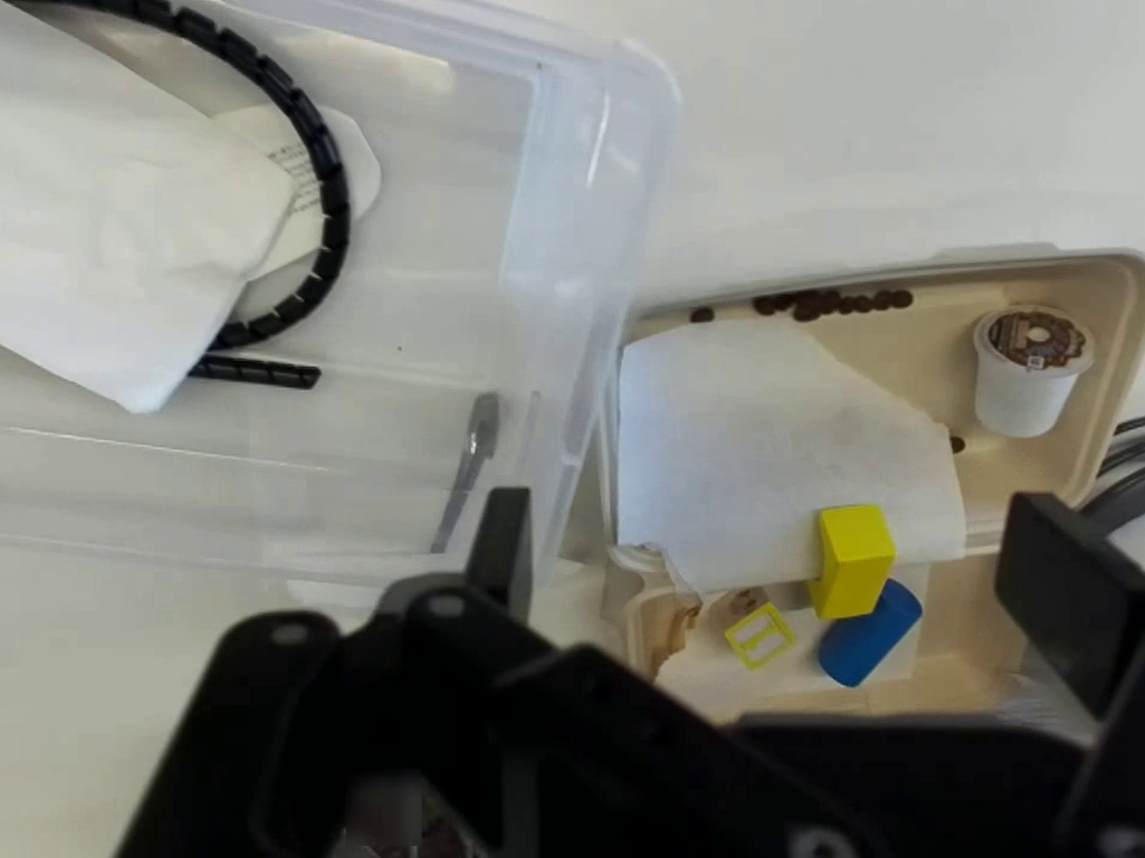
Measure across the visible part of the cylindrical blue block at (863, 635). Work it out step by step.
Physical size ≈ 6.7 cm
Edge pixels: (826, 674), (910, 589)
Apparent size = √((910 − 826)² + (674 − 589)²) = 120 px
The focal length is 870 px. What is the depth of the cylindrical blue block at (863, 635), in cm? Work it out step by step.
Depth = focal length × physical size ÷ apparent size = 870 × 6.7 ÷ 120 = 48.6 cm
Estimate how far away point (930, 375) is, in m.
0.425
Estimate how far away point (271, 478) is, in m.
0.418
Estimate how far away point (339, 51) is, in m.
0.323
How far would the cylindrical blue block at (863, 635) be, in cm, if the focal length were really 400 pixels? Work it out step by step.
Depth = focal length × physical size ÷ apparent size = 400 × 6.7 ÷ 120 = 22.3 cm
